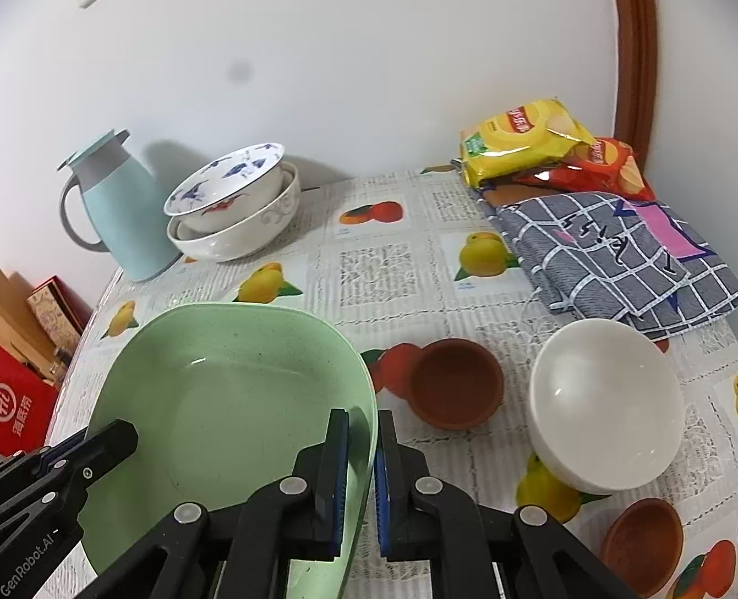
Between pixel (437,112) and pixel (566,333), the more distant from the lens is pixel (437,112).
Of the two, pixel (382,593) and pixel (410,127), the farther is pixel (410,127).
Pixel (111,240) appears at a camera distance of 39 cm.
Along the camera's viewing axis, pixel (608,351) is 20 cm out.
